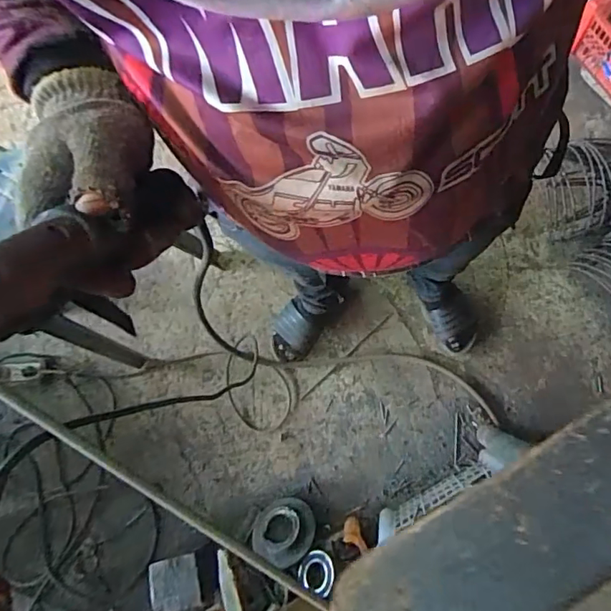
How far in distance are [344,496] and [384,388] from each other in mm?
255

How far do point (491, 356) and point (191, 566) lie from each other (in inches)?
30.81

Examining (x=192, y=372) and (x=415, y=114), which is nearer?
(x=415, y=114)

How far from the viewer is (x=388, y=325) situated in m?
1.22

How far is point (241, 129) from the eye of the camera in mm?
254

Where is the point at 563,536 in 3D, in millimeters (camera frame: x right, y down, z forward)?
(75, 66, 139)

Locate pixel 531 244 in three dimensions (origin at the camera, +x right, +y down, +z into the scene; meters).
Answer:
(0.579, -0.156, 1.178)

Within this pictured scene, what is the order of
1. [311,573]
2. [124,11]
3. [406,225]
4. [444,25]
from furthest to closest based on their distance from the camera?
[311,573] → [406,225] → [124,11] → [444,25]

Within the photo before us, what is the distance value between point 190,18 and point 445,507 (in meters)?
0.23

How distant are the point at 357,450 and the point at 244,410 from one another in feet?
0.93

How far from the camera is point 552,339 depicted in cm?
114.4

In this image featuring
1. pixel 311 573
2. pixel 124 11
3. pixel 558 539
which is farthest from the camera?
pixel 311 573

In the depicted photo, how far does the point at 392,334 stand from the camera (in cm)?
121.1

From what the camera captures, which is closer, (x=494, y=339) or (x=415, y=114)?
(x=415, y=114)

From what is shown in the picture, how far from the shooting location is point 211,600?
3.611 feet

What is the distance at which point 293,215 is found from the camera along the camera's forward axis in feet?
0.93

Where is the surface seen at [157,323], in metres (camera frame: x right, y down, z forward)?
(-0.343, 0.036, 1.308)

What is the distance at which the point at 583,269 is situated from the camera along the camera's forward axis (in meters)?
1.12

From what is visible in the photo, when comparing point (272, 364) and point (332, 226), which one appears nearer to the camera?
point (332, 226)

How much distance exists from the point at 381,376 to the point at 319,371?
0.488 ft

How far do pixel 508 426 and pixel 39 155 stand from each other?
3.595 feet

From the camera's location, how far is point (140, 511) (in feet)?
4.20

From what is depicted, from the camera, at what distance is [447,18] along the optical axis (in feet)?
0.67
